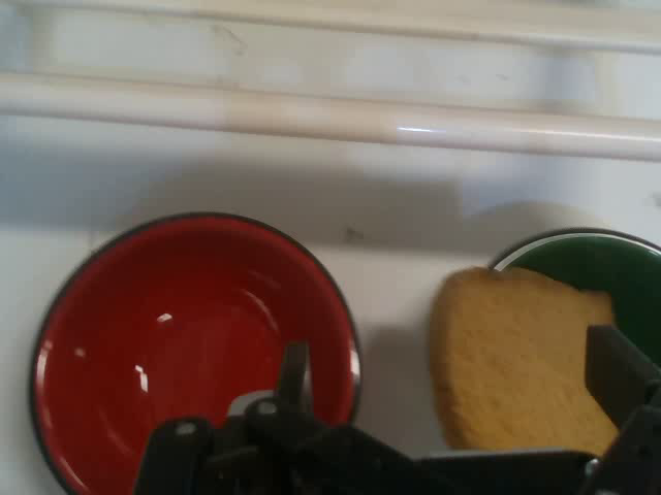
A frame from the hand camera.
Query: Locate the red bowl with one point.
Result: (187, 340)
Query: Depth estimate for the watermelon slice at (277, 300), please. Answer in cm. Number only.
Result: watermelon slice not found
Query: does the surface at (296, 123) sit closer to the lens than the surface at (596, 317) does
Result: yes
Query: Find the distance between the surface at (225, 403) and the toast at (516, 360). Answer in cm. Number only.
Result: 15.8
